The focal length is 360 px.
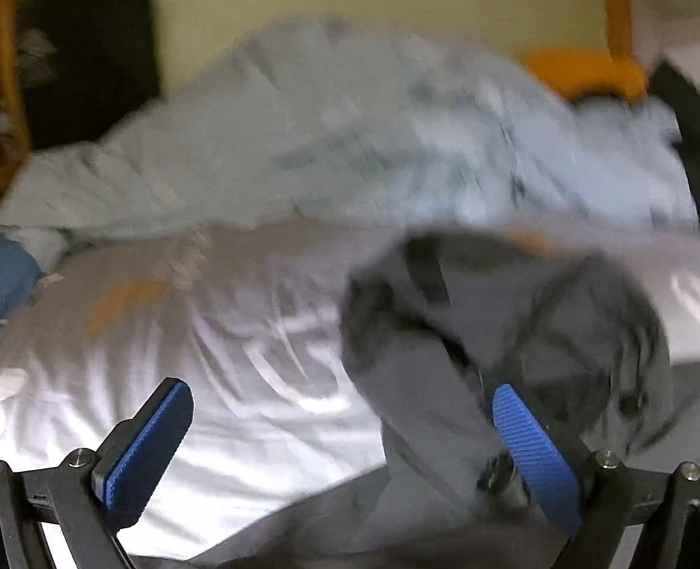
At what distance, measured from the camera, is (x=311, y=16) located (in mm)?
602

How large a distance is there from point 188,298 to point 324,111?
14.78 inches

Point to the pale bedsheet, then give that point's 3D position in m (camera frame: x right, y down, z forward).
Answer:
(238, 355), at (-0.107, 0.069, 0.331)

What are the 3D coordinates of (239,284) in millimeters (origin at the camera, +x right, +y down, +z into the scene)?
(-139, 0, 437)

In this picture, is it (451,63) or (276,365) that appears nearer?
(276,365)

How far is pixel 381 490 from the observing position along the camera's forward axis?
0.186 metres

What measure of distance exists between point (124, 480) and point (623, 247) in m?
0.580

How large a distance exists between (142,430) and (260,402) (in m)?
0.212

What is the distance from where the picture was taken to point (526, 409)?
9.0 centimetres

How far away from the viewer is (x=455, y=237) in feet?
1.028

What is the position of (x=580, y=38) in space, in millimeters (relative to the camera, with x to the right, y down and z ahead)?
(788, -823, 804)

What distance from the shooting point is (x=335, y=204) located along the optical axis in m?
0.598

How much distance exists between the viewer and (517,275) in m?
0.266

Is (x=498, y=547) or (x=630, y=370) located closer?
(x=498, y=547)

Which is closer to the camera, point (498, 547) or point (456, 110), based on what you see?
point (498, 547)

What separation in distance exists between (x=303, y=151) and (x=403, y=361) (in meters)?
0.438

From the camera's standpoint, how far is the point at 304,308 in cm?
39.0

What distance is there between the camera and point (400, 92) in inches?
21.85

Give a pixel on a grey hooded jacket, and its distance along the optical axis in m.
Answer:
[488,332], 0.267 m
